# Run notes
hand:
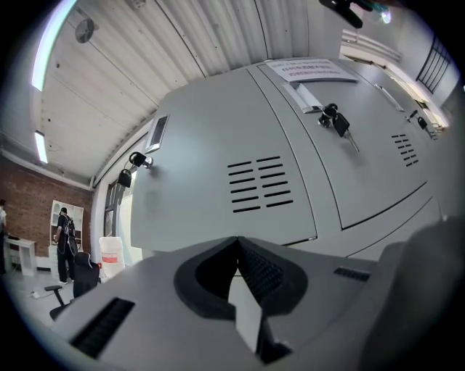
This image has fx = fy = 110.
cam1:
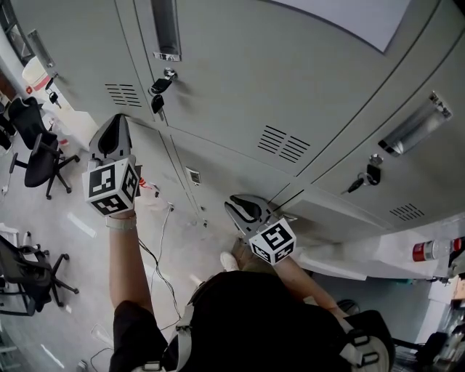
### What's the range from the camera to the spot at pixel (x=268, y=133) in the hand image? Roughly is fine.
15 centimetres, roughly.

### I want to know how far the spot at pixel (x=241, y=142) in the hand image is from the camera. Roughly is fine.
That's 15 centimetres.

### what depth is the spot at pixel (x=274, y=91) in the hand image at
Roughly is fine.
It's 17 centimetres away.

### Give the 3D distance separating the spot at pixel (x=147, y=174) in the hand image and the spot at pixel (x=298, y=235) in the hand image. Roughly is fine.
Straight line: 26 centimetres.

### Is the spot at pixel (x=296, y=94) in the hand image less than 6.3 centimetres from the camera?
nope

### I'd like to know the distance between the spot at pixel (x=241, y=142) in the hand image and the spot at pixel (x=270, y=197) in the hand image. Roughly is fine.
About 9 centimetres apart.

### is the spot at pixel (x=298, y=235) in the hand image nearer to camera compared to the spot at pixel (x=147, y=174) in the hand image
yep

